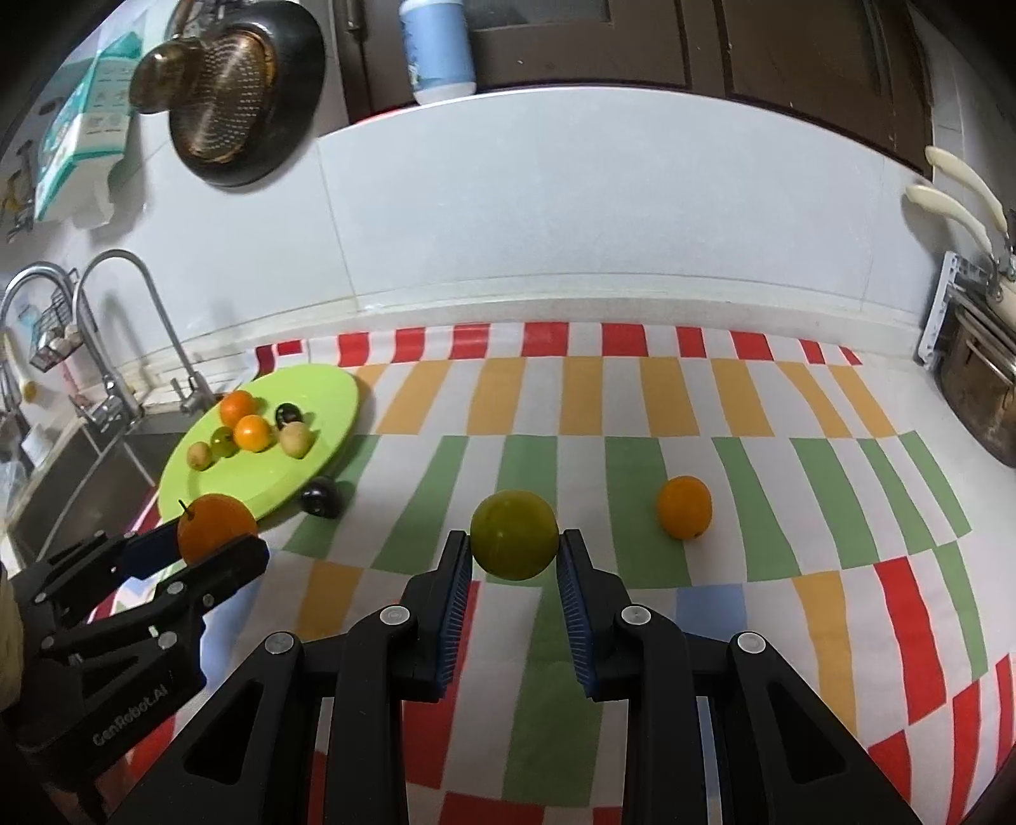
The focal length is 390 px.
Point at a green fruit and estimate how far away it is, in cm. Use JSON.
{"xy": [513, 528], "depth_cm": 10.9}
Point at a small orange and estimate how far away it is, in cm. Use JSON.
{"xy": [252, 433], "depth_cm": 27.6}
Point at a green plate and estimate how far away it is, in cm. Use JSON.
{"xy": [262, 480], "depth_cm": 26.2}
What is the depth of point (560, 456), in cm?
25.8
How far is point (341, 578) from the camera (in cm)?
20.1
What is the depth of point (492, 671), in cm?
15.7
